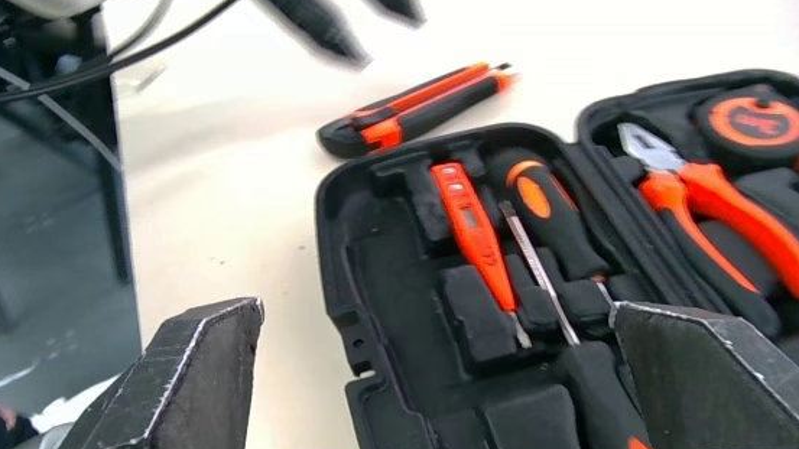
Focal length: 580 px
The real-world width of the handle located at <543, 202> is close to 2.7 centimetres.
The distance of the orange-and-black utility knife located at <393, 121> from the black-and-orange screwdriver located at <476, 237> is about 12.3 centimetres.
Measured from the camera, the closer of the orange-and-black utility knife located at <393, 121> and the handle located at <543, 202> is the handle.
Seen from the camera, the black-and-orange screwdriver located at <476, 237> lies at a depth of 27.6 centimetres.
